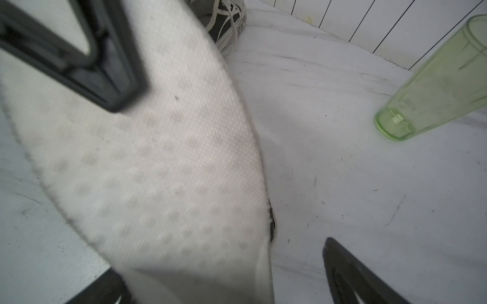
Input: Is the green cup leftwards compared to the claw?
[A] No [B] Yes
Output: A
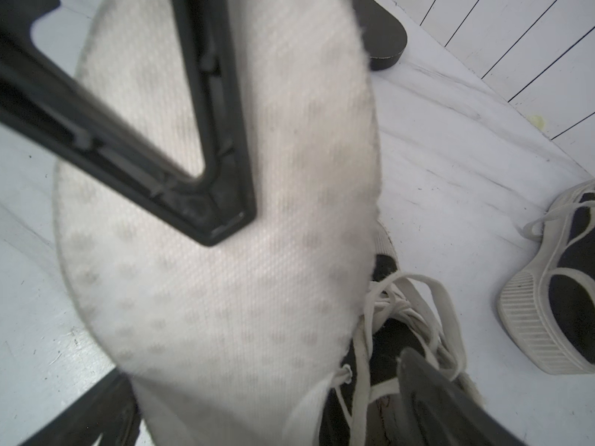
Input: Is the shoe at pixel x=568, y=305 leftwards compared to the claw?
[A] Yes [B] No
Output: B
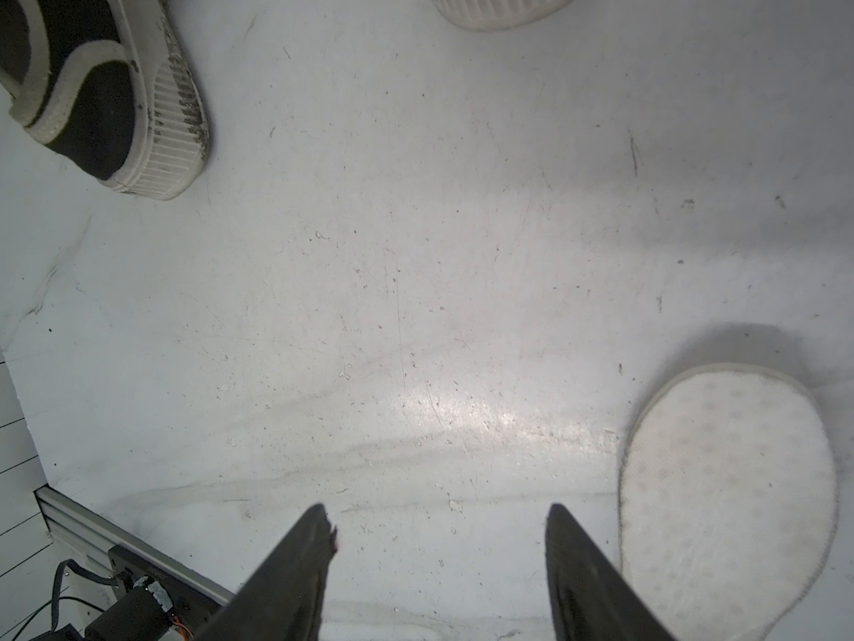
Input: Is the white insole leftwards compared to the claw?
[A] Yes [B] No
Output: B
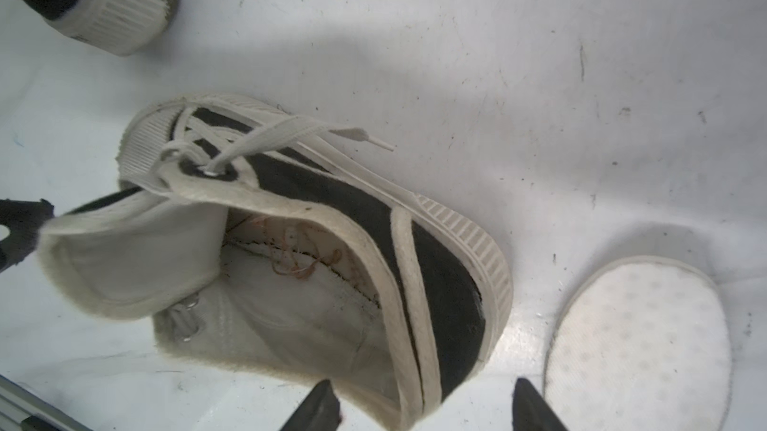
Input: Is the shoe at pixel x=300, y=271 leftwards compared to the claw?
[A] Yes [B] No
Output: A
